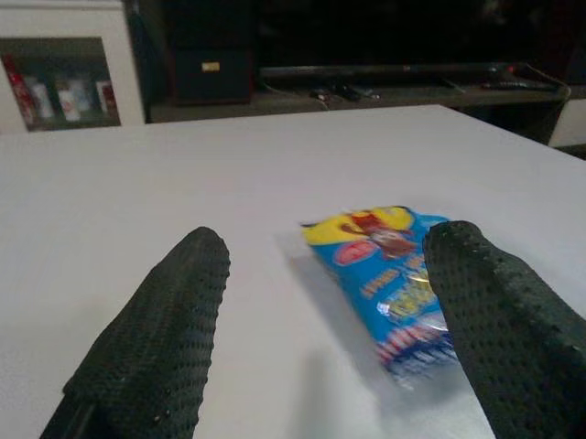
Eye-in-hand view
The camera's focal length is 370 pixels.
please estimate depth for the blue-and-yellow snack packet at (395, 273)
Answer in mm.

Around 241 mm.

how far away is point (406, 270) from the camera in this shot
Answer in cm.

Maybe 24.2 cm.

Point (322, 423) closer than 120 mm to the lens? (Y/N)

N.

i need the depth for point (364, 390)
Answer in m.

0.212 m.

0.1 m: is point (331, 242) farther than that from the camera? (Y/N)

Y.

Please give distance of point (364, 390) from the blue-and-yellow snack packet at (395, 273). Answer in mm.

Straight line: 73 mm.

